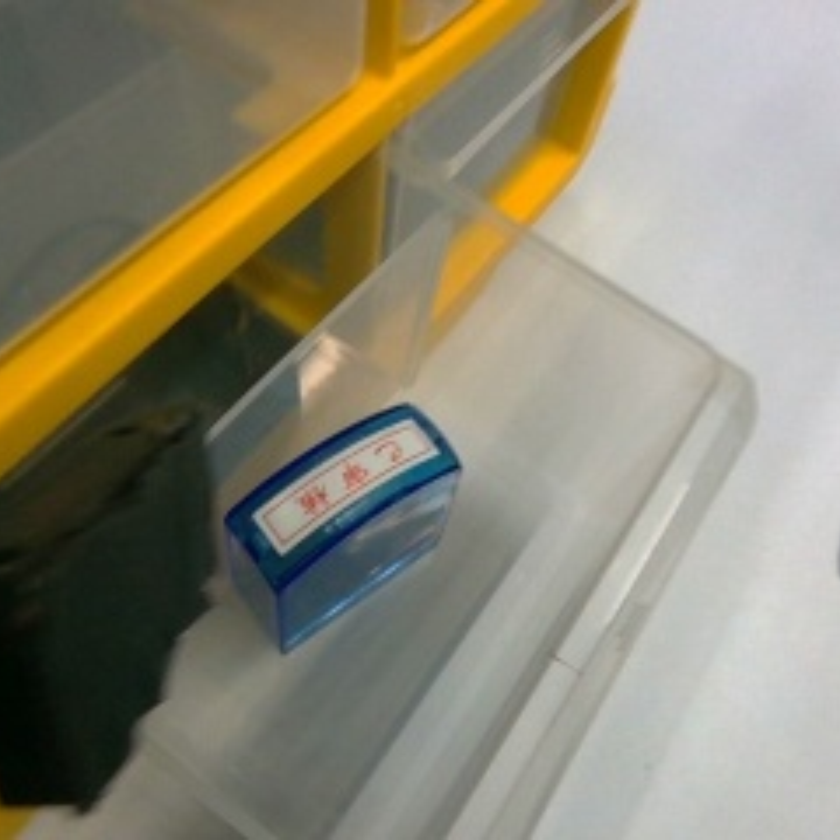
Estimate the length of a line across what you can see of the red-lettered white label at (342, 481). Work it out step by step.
Actual size ≈ 3.7 cm
Opposite edges: (264, 533), (422, 430)
Size in pixels = √((422 − 264)² + (533 − 430)²) = 189 px
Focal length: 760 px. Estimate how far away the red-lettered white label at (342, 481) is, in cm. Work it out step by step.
Distance = focal length × actual size ÷ size in pixels = 760 × 3.7 ÷ 189 = 14.9 cm
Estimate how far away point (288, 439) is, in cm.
15.8
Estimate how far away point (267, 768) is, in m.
0.20
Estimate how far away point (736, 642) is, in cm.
23.3
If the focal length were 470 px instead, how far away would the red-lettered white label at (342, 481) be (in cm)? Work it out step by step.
Distance = focal length × actual size ÷ size in pixels = 470 × 3.7 ÷ 189 = 9.2 cm
